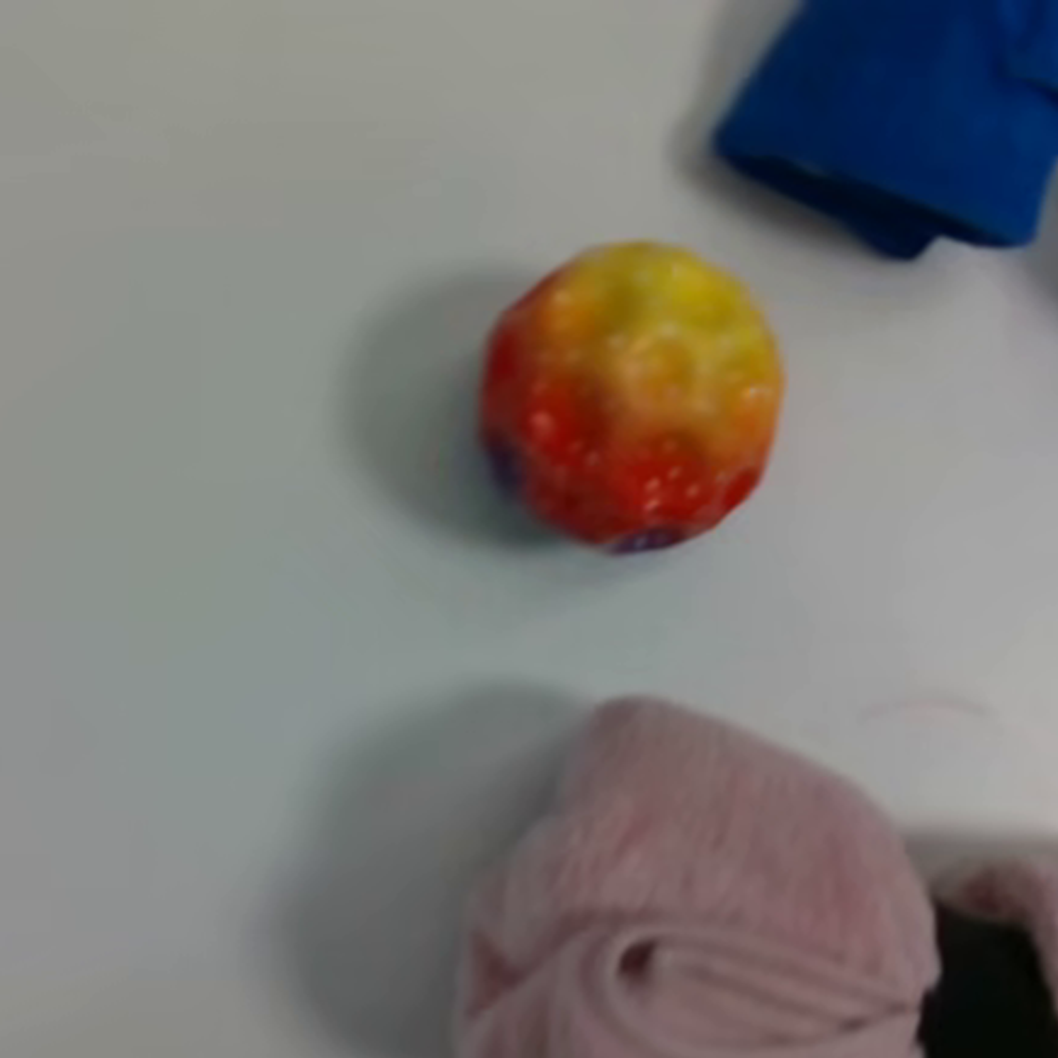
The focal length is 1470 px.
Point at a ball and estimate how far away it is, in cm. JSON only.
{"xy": [634, 394], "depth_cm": 31.8}
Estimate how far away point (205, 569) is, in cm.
37.0
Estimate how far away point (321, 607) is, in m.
0.370
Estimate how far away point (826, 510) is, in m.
0.378
